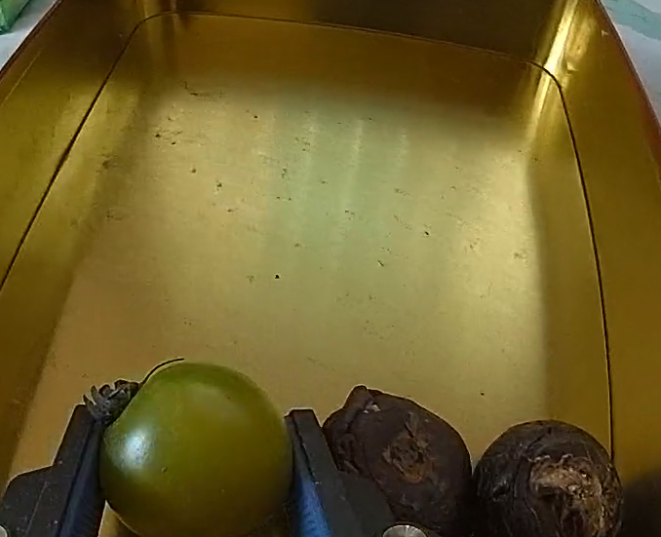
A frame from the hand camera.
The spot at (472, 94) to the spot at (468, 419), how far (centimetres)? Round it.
13 cm
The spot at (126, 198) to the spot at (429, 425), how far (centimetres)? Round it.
11 cm
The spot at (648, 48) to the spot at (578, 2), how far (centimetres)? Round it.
10 cm
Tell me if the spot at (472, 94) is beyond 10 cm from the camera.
yes
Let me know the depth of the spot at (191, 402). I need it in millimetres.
100 mm
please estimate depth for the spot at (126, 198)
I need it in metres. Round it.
0.18 m
